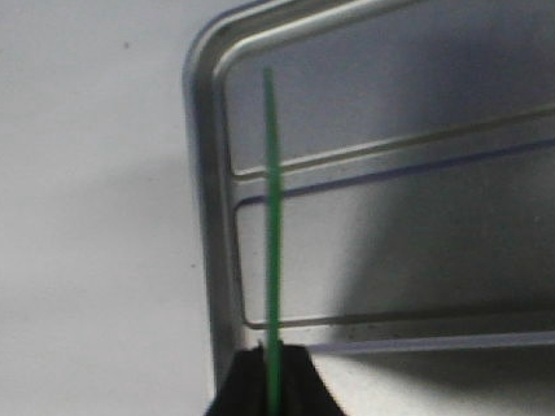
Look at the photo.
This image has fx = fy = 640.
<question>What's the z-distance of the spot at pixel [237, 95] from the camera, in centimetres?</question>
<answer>The depth is 19.2 centimetres.</answer>
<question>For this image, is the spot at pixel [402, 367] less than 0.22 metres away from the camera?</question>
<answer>Yes.</answer>
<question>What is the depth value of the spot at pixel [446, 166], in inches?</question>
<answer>Around 6.3 inches.</answer>
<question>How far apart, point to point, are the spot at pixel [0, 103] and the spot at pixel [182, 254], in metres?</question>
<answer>About 0.106 metres, straight-line.</answer>
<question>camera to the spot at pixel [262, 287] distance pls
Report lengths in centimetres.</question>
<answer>About 18.3 centimetres.</answer>
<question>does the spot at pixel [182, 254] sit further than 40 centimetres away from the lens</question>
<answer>No.</answer>
